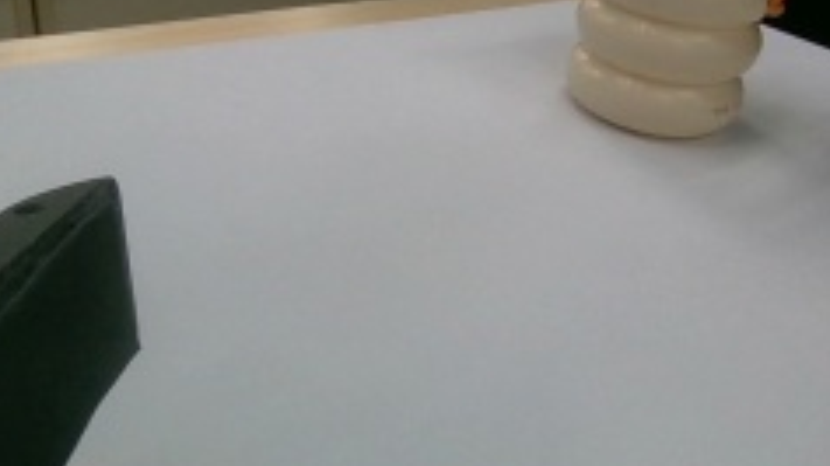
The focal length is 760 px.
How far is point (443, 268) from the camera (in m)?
0.30
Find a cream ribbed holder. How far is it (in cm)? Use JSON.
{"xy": [670, 8], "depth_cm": 38.6}
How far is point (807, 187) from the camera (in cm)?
39.0
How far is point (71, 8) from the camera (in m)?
1.48
